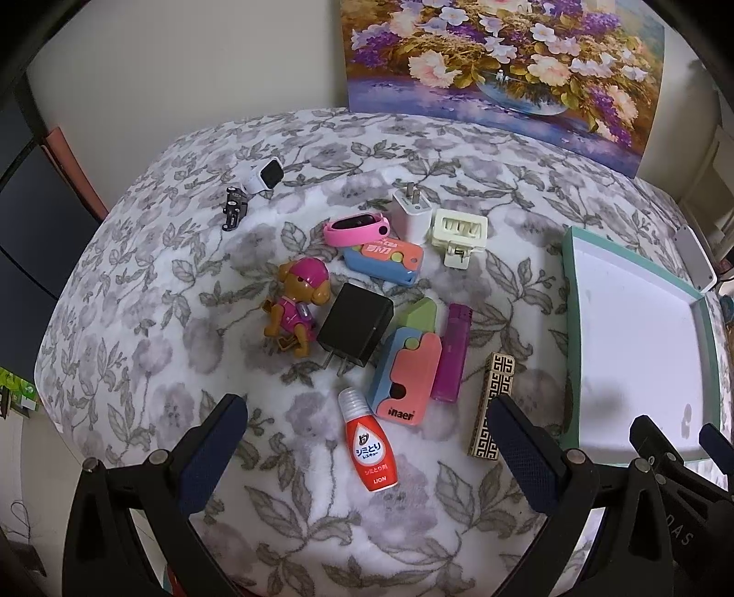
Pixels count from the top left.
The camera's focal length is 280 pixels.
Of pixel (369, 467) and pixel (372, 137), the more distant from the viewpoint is pixel (372, 137).
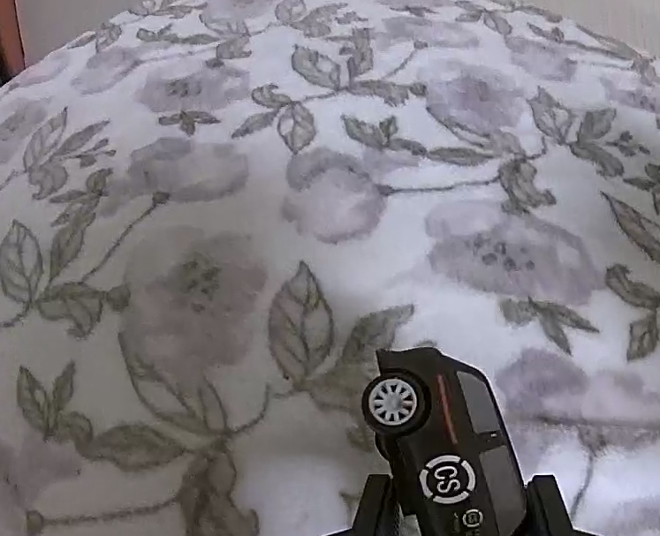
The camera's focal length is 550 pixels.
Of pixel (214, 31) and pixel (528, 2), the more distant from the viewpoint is pixel (528, 2).
